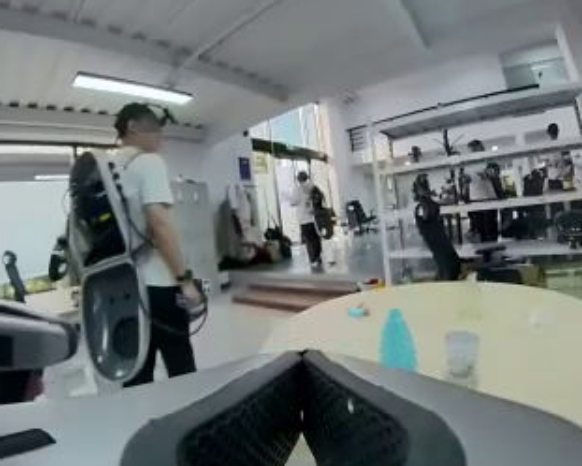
farther from viewpoint pixel <268, 60> vs pixel <225, 174>: pixel <225, 174>
depth to pixel <276, 14> (meters): 2.05
est. distance pixel <68, 53> to pixel <276, 14> (meters): 1.96
closest to lens, pixel <68, 53> or pixel <494, 165>: pixel <68, 53>
spatial distance pixel <423, 221> to pixel <494, 165> (meters): 1.52
